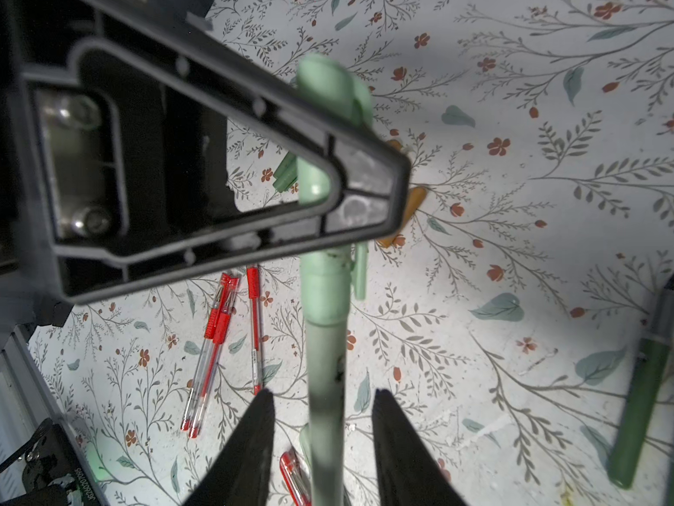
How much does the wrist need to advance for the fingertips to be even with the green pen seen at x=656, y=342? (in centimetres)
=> It's 7 centimetres.
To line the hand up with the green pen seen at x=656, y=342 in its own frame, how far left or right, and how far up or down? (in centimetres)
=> Move 19 centimetres to the right and 4 centimetres down.
